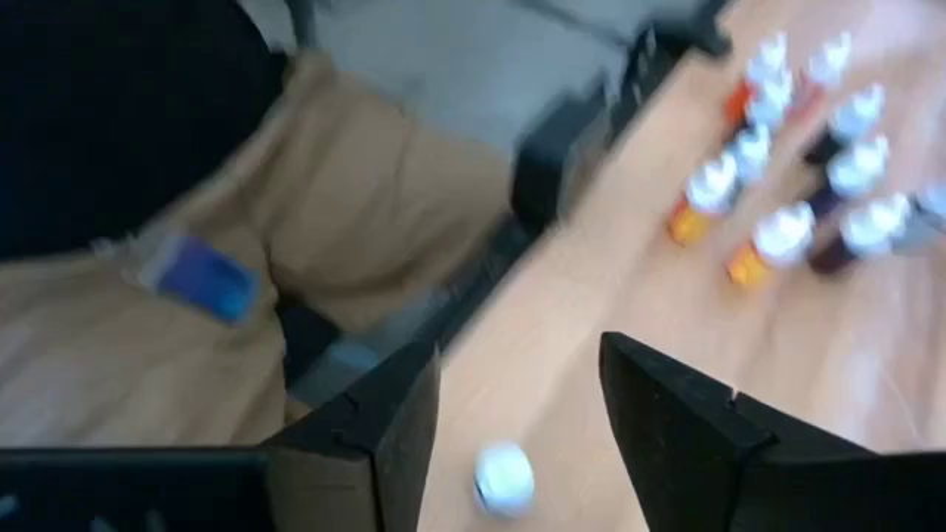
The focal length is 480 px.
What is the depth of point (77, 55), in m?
0.343
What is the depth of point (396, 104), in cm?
57.8
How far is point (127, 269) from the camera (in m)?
0.437
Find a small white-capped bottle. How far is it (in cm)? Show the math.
Position in the image: (784, 235)
Edge pixels: (759, 223), (783, 268)
Size in pixels = √((783 − 759)² + (268 − 223)²) = 51 px
Physical size ≈ 2.3 cm
Depth = focal length × physical size / size in pixels = 480 × 2.3 / 51 = 21.6 cm
